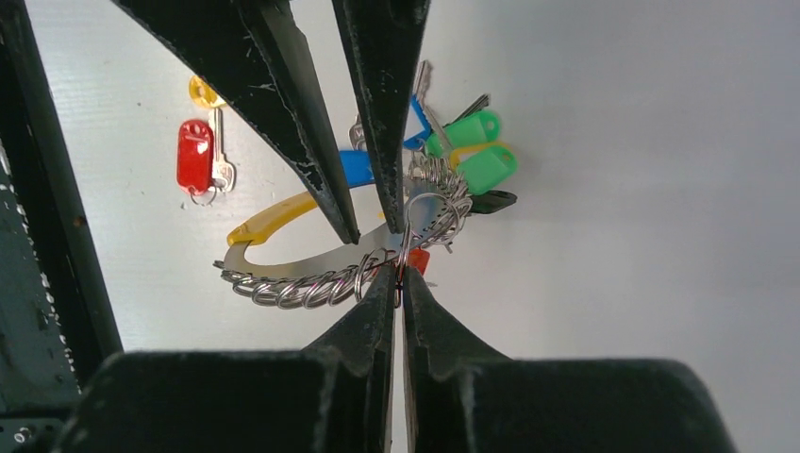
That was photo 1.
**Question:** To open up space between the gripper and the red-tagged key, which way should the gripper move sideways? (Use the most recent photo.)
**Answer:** right

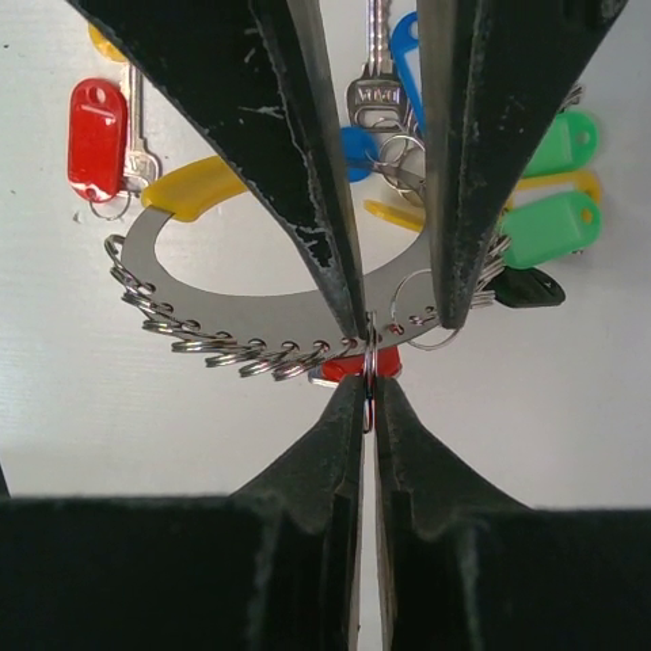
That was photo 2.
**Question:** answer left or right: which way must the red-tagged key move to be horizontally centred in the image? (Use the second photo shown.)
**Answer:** right

